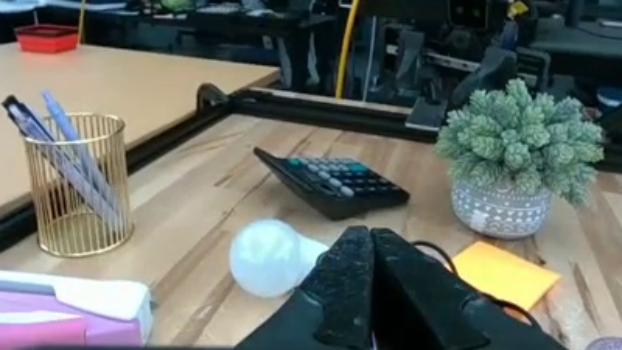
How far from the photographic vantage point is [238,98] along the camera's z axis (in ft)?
2.71

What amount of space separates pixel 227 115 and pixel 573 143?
1.636ft

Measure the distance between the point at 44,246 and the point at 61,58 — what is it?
91.0 centimetres

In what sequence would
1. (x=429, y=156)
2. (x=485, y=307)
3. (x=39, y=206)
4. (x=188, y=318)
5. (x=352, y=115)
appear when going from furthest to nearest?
(x=352, y=115) > (x=429, y=156) > (x=39, y=206) > (x=188, y=318) > (x=485, y=307)

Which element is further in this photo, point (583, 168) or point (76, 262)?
point (583, 168)

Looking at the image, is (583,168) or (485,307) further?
(583,168)

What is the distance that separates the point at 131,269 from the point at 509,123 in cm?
34.4

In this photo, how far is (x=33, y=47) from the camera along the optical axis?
124.5 cm

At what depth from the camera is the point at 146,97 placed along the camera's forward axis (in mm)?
877

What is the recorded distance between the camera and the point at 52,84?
929 mm

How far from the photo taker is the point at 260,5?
2.68 m

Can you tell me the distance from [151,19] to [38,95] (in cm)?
185.1

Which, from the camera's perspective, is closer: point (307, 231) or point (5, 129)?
point (307, 231)

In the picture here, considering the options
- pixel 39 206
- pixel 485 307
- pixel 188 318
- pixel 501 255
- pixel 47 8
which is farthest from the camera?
pixel 47 8

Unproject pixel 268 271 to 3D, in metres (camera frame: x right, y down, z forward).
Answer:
(-0.030, 0.068, 0.359)

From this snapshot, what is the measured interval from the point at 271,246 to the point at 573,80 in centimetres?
90.8

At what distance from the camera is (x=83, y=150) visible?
1.270 ft

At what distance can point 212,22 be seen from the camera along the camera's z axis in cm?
246.9

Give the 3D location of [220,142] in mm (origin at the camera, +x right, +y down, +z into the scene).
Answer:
(-122, -44, 671)

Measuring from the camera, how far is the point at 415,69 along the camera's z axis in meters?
0.54

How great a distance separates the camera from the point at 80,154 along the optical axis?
1.272ft

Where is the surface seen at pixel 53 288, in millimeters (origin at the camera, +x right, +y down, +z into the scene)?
(-164, 72, 320)

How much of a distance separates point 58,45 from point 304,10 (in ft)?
5.45
